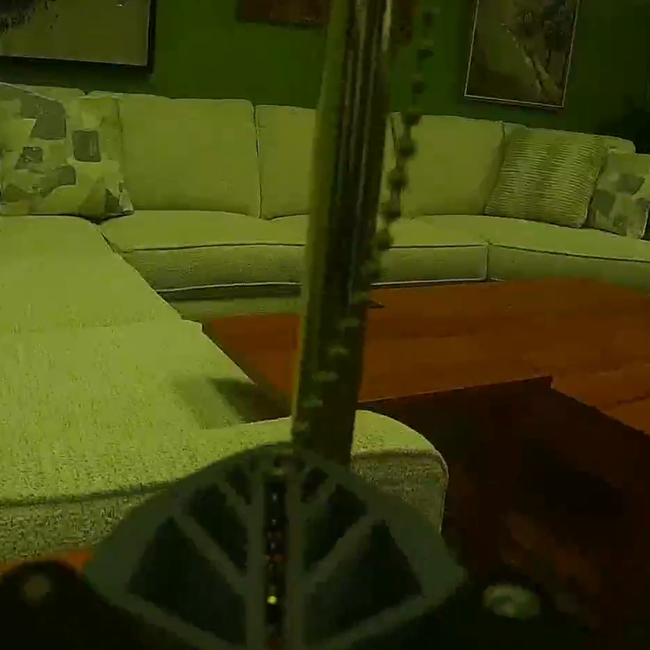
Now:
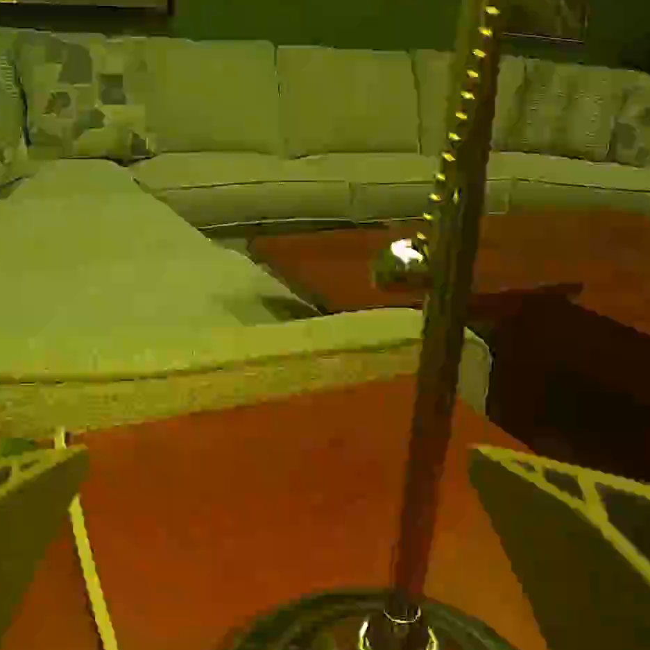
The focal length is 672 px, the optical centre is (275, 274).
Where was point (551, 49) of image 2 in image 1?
[530, 114]
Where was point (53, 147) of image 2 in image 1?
[22, 203]
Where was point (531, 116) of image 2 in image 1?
[509, 181]
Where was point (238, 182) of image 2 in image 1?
[211, 243]
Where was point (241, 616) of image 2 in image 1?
out of view
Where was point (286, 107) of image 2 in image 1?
[263, 167]
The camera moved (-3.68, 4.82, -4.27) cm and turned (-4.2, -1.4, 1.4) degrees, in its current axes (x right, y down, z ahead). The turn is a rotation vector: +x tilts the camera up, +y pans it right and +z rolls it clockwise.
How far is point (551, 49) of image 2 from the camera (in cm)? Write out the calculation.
Match in image 1: (530, 114)
Lens distortion: too large to triangulate
Depth by eye ~ 348.4 cm
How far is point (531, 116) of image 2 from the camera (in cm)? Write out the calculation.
Match in image 1: (509, 181)
Lens distortion: small
Corrected for the turn = (509, 181) rotated by (4.2, 1.4, -1.4) degrees = (528, 123)
Shift in y = 123 - 116 = 7 px, too small to triangulate
Depth by eye ~ 299.1 cm
